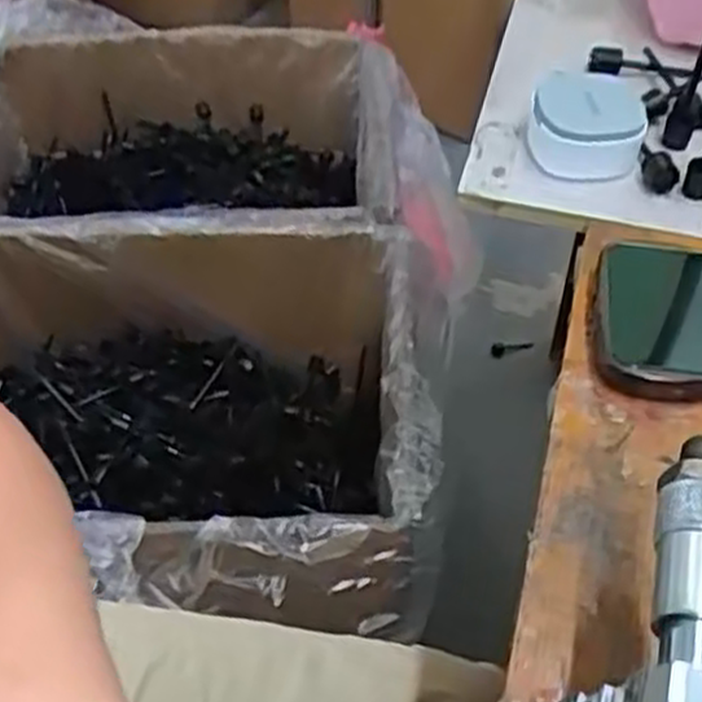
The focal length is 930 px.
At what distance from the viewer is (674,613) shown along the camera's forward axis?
0.760 feet

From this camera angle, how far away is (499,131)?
48.9cm

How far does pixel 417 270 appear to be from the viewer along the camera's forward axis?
876 mm

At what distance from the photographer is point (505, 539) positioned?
148.6 cm

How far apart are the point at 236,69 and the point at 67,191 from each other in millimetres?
235

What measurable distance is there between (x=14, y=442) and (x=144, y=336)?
579mm

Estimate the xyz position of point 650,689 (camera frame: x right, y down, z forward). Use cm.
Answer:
(6.6, 7.4, 19.9)

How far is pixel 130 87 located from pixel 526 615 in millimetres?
948

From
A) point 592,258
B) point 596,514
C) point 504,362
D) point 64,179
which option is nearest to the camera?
point 596,514

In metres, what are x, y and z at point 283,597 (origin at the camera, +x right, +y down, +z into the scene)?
(-0.046, 0.168, 0.631)

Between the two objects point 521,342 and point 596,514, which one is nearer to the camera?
point 596,514

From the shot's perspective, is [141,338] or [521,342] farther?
[521,342]

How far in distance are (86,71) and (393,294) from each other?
0.573m

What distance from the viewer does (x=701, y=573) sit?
238 mm

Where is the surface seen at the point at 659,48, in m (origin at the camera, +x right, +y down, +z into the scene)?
(0.173, -0.169, 0.526)

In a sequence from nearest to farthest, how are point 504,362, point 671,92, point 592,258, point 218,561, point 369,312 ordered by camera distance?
point 592,258 < point 671,92 < point 218,561 < point 369,312 < point 504,362

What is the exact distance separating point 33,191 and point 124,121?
0.444 feet

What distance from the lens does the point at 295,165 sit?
1.060m

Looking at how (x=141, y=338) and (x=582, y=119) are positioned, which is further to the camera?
(x=141, y=338)

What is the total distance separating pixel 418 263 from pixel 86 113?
1.649 feet

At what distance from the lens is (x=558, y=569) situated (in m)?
0.314

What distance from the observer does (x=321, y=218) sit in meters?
0.837

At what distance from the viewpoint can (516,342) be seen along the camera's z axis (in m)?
1.333
